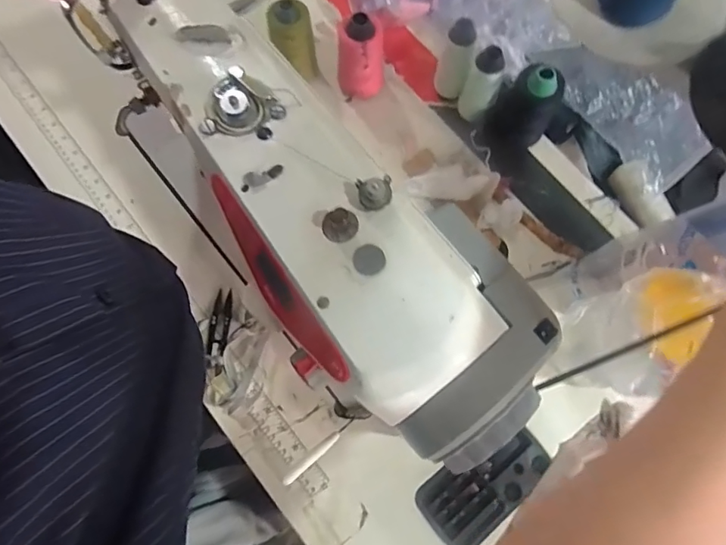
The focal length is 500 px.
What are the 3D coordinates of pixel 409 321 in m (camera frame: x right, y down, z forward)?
(0.034, 0.035, 0.359)

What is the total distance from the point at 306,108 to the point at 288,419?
0.33 metres

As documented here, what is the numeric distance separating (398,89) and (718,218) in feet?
1.44

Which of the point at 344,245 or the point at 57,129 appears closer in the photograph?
the point at 344,245

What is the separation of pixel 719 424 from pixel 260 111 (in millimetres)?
358

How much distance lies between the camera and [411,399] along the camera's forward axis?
35.9 centimetres

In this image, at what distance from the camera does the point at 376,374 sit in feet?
1.17

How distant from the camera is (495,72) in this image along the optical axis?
1.816ft

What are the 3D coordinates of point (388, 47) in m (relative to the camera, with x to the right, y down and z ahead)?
(0.037, -0.312, 0.691)

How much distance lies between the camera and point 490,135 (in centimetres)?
62.1

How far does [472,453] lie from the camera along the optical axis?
36.1 cm

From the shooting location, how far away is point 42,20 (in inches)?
26.78

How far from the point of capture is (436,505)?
52.9 cm

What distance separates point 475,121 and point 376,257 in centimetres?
35.1

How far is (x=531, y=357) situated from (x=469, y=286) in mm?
70

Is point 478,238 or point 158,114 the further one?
point 158,114

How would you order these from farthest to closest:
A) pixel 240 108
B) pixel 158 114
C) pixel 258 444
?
pixel 158 114
pixel 258 444
pixel 240 108

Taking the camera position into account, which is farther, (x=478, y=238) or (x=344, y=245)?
(x=478, y=238)

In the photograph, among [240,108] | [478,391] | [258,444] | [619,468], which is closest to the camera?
[619,468]

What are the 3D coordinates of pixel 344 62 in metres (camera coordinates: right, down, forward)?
(-0.020, -0.246, 0.589)

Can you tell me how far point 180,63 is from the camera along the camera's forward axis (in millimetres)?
419

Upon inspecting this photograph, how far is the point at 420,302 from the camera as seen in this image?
362mm

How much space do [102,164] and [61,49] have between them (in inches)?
6.02
